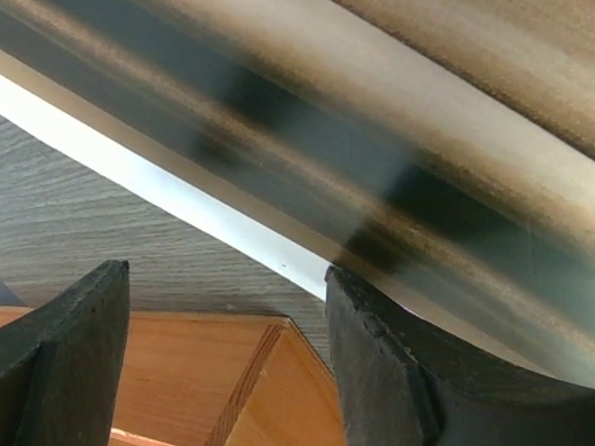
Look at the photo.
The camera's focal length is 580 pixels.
**Question:** Which is closest to the camera between the spot at pixel (0, 151) and the spot at pixel (471, 374)?
**Answer:** The spot at pixel (471, 374)

**Question:** In this picture, how far from the camera is the spot at pixel (127, 235)?
**Answer:** 18.8 centimeters

**Question:** camera distance: the spot at pixel (100, 8) less than the spot at pixel (205, 299)?
**Answer:** Yes

**Question:** What's the range from the camera to the spot at pixel (91, 394)?
**Answer:** 10.7 centimeters

**Question:** Between the spot at pixel (127, 235) and the spot at pixel (100, 8), what's the distance?
**Answer:** 8.7 centimeters

